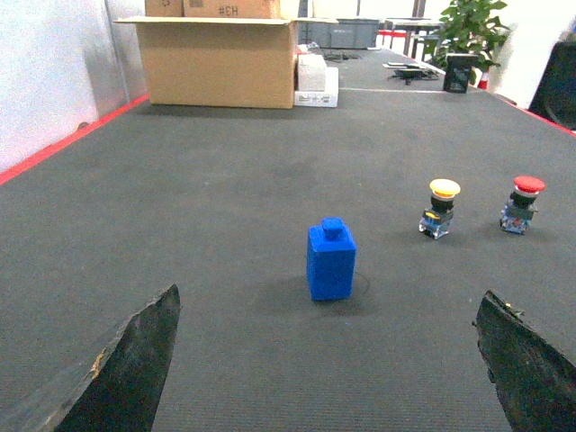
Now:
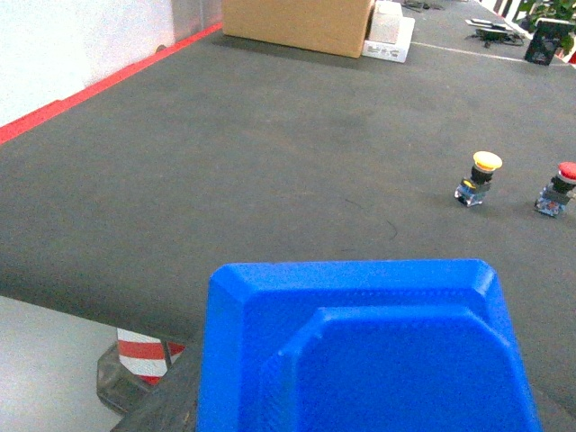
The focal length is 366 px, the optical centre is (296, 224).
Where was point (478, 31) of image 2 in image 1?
[396, 71]
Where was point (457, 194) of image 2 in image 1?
[422, 228]
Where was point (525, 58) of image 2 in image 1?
[443, 89]
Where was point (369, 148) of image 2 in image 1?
[319, 195]
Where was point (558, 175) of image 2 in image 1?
[515, 190]
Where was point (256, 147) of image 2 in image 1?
[195, 214]
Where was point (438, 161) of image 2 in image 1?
[393, 196]
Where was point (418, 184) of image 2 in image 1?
[378, 225]
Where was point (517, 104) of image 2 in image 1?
[451, 130]
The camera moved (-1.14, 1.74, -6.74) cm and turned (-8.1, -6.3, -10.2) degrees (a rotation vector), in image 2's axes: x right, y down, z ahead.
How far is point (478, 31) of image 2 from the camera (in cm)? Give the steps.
In image 1: (396, 71)
Lens distortion: small
With the camera's turn undone = (396, 71) rotated by (8.1, 6.3, 10.2) degrees = (484, 25)
Disparity in x = 484 - 478 = 6 px, too small to triangulate
Depth ≈ 157.6 cm
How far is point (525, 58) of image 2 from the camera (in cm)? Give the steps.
In image 1: (443, 89)
Lens distortion: small
With the camera's turn undone = (443, 89) rotated by (8.1, 6.3, 10.2) degrees = (533, 53)
Disparity in x = 533 - 525 = 8 px, too small to triangulate
Depth ≈ 136.3 cm
